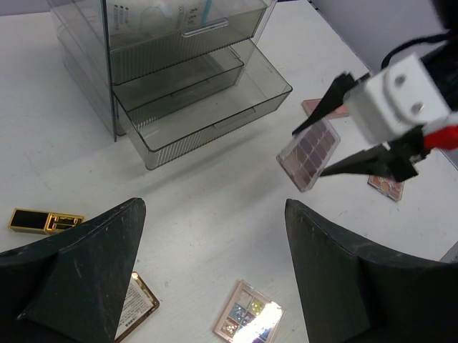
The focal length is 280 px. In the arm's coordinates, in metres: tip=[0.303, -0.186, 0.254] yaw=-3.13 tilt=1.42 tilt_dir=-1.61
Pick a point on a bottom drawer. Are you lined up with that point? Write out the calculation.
Bottom drawer: at (167, 133)
Going straight down, the gripper lands at: (163, 280)
Error right in the image ≈ -0.019 m
Error up in the image ≈ 0.215 m
Image right, in the arm's axes = (cos(yaw), sin(yaw)) = (cos(-3.13), sin(-3.13)) = (-1.000, -0.012)
Image up, in the arm's axes = (-sin(yaw), cos(yaw)) = (0.012, -1.000)
Move = error right × image right + error up × image up = -0.019 × (-1.000, -0.012) + 0.215 × (0.012, -1.000) = (0.022, -0.215) m
New position = tip + move = (0.303, -0.186) + (0.022, -0.215) = (0.325, -0.401) m
Length of the move = √(0.022² + (-0.215)²) = 0.216 m
Lined up (within 0.02 m)? 0.216 ≥ 0.02, so no
